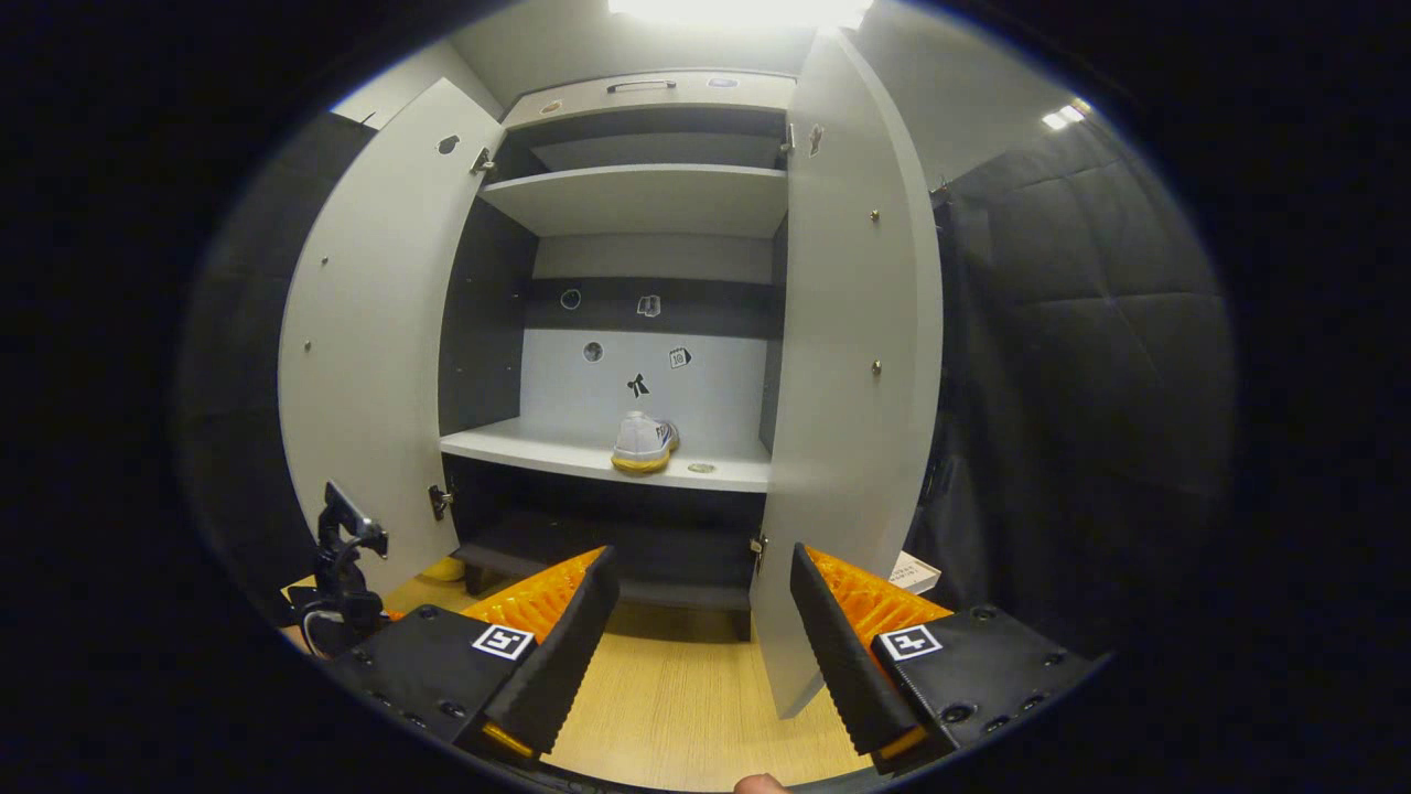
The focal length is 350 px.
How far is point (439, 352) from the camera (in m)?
0.39
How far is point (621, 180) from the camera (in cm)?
40.2
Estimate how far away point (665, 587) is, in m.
0.41
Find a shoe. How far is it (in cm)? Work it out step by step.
Pixel: (648, 439)
Endpoints: (617, 437), (672, 451)
Apparent span = sqrt((672 - 617)**2 + (451 - 437)**2) = 57 px
Real span ~ 6.5 cm
Distance from the camera = focal length * real span / apparent span = 350 * 6.5 / 57 = 39.9 cm
